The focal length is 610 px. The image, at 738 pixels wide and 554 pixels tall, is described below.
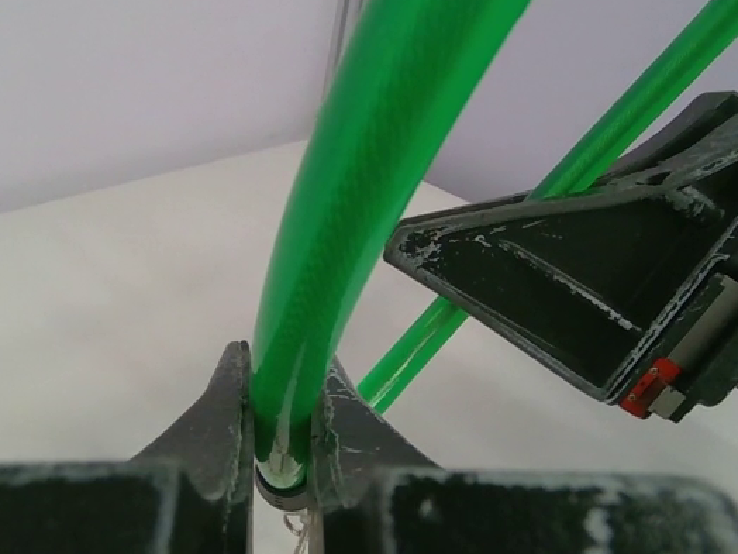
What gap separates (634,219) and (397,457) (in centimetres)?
13.4

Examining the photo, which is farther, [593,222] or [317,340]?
[593,222]

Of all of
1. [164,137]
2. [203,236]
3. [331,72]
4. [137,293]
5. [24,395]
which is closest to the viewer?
[24,395]

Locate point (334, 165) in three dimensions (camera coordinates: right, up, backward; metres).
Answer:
(-0.004, 0.013, -0.072)

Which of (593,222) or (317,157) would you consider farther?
(593,222)

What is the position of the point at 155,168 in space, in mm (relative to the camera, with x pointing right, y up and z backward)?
(-257, 131, -705)

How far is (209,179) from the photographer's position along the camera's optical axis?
70.9cm

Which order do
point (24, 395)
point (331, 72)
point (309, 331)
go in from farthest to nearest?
point (331, 72)
point (24, 395)
point (309, 331)

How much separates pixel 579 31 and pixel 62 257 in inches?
23.44

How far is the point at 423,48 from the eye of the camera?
6.4cm

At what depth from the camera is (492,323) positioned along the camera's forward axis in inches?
7.89

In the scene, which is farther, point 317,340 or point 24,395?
point 24,395

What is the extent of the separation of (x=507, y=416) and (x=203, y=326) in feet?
0.805

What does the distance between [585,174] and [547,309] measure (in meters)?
0.043

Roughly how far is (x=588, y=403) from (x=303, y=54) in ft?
1.894

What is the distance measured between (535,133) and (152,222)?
46.9 cm

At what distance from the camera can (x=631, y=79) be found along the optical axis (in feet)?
2.262

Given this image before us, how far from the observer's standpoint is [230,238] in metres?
0.604

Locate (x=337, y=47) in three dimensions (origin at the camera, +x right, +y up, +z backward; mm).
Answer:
(-47, 323, -855)

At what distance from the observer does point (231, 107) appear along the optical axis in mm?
760

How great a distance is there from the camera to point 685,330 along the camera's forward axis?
7.28 inches

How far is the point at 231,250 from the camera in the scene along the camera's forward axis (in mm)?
584

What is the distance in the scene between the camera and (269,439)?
0.106m
